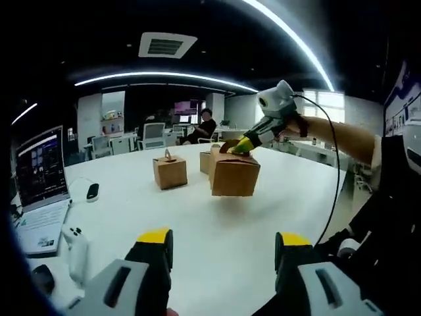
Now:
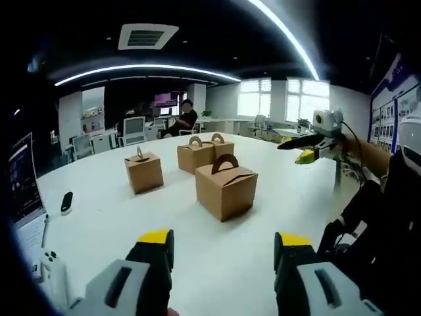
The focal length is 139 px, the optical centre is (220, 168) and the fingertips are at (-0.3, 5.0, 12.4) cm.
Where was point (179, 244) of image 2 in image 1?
[194, 239]
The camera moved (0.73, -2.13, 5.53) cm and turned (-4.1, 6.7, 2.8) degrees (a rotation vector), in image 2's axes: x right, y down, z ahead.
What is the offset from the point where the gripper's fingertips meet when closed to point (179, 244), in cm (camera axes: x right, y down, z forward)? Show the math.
Match in image 1: (194, 239)
Lens distortion: too large to triangulate
Depth by eye ≈ 20.3 cm
Right of the camera ≈ -6.9 cm
Down from the camera ≈ 12.9 cm
Offset = (right, down, depth) − fingertips = (-6.9, 12.9, 20.3) − (-0.3, 5.0, 12.4) = (-6.6, 7.9, 7.9) cm
Between the fingers? no
